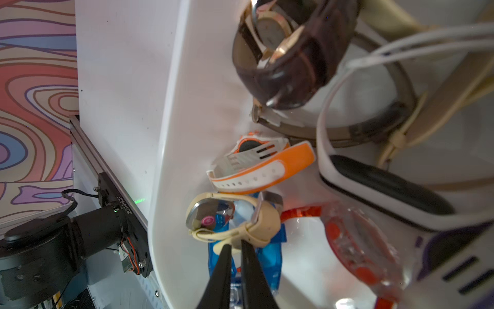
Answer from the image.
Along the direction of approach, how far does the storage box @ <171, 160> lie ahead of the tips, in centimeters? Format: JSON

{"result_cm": 4.0}

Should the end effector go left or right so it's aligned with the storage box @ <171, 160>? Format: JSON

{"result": "left"}

